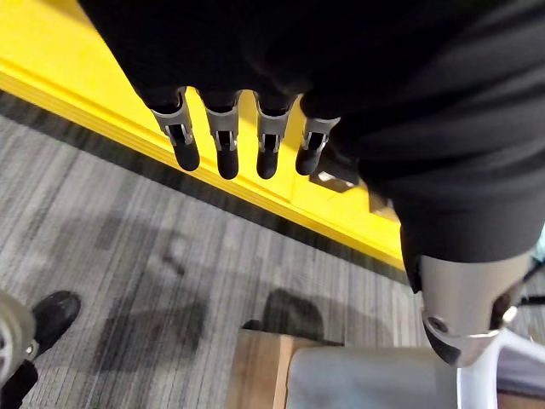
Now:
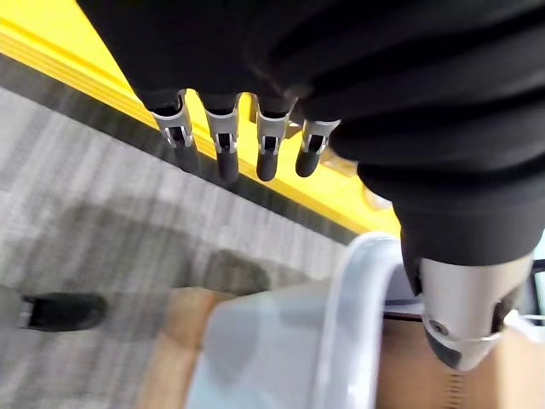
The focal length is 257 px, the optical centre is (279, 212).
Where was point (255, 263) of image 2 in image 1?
[307, 300]
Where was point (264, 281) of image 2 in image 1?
[317, 318]
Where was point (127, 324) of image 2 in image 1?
[206, 363]
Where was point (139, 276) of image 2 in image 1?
[213, 318]
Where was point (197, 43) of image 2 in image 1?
on the gripper
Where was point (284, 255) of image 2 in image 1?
[333, 290]
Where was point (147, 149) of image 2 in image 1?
[214, 202]
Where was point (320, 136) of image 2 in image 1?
on the gripper
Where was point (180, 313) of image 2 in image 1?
[248, 350]
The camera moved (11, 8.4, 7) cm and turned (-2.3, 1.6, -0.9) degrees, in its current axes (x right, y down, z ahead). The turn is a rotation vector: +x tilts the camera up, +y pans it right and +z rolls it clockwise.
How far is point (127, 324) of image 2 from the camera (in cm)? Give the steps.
Match in image 1: (206, 363)
Lens distortion: small
Without the rotation = (206, 363) rotated by (2.3, -1.6, 0.9) degrees = (198, 349)
Shift in x = 198 - 127 = 71 px
Pixels from centre = 198 - 279 = -81 px
Depth = (focal length * move right - pixels from centre * move ahead) / shift = (257 * 11 - (-81) * 7) / 71 = (2827 - (-567)) / 71 = 3394 / 71 = 47.8 cm
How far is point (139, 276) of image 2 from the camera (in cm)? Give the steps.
Match in image 1: (213, 318)
Lens distortion: small
Without the rotation = (213, 318) rotated by (2.3, -1.6, 0.9) degrees = (205, 306)
Shift in x = 205 - 139 = 66 px
Pixels from centre = 205 - 279 = -74 px
Depth = (focal length * move right - pixels from centre * move ahead) / shift = (257 * 11 - (-74) * 7) / 66 = (2827 - (-518)) / 66 = 3345 / 66 = 50.7 cm
